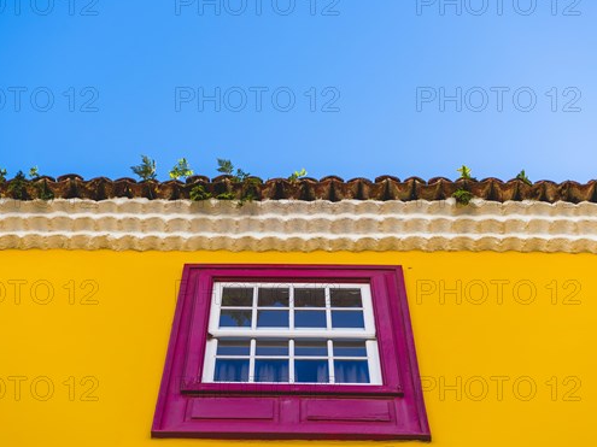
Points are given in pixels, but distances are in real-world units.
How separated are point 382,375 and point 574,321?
4.71 ft

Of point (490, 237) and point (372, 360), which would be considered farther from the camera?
point (490, 237)

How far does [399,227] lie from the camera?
6.99 metres

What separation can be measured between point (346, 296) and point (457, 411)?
1.42 m

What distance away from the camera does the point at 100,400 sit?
18.0 ft

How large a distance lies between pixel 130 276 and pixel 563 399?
3.04m

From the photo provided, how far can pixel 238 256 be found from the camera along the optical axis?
6879 millimetres

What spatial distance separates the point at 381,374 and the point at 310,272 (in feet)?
3.93

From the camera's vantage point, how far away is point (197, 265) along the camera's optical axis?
22.0 feet

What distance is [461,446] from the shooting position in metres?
5.19

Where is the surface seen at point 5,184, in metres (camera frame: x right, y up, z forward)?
(-2.25, 0.30, 7.09)

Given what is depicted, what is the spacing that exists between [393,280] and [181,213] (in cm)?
171

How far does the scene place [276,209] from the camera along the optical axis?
708 centimetres

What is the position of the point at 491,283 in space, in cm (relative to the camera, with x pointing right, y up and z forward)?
(136, -43, 655)

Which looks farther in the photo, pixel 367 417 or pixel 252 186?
pixel 252 186

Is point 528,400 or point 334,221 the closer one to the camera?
point 528,400

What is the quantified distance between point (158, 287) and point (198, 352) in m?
0.83

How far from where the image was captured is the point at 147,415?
5379mm

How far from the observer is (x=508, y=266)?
6.73m

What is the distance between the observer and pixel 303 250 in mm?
6925

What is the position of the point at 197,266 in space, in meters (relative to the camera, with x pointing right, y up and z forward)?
(-0.73, -0.31, 6.69)
